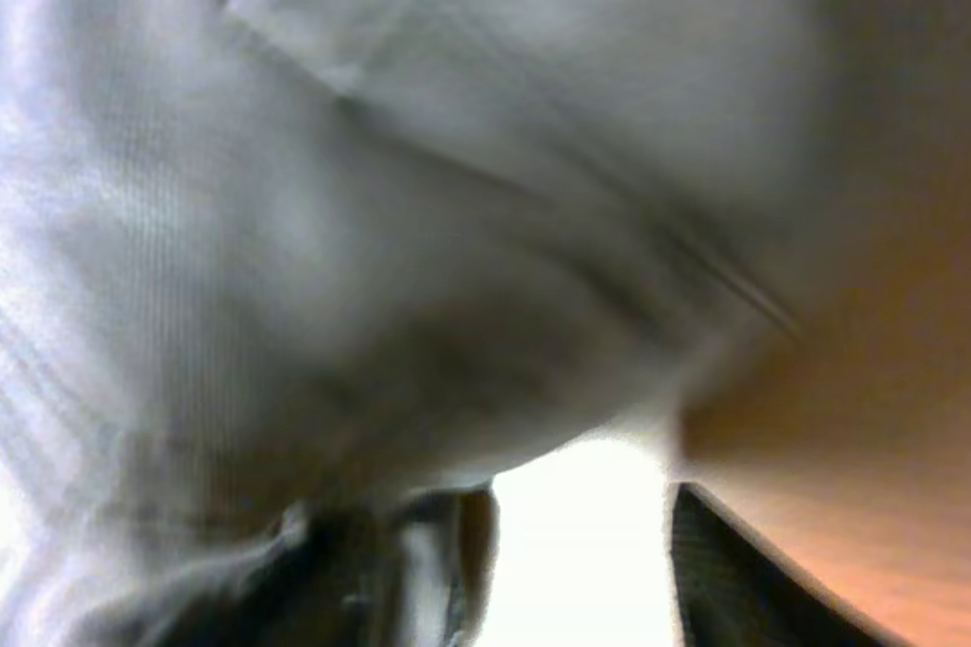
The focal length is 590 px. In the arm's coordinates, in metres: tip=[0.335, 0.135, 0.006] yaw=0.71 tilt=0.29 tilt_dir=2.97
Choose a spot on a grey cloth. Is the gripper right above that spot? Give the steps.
Grey cloth: pixel (367, 234)
Going straight down, the gripper lands at: (538, 479)
Gap right in the image ≈ -0.033 m
Gap up in the image ≈ 0.047 m
Image right, in the arm's axes = (cos(yaw), sin(yaw)) = (cos(0.71), sin(0.71)) = (0.758, 0.652)
Image up, in the arm's axes = (-sin(yaw), cos(yaw)) = (-0.652, 0.758)
Move = gap right × image right + gap up × image up = -0.033 × (0.758, 0.652) + 0.047 × (-0.652, 0.758) = (-0.056, 0.014) m
Target = tip + move = (0.335, 0.135) + (-0.056, 0.014) = (0.279, 0.149) m
Length of the move = √((-0.056)² + 0.014²) = 0.058 m
Lined up (within 0.02 m)? 0.058 ≥ 0.02, so no
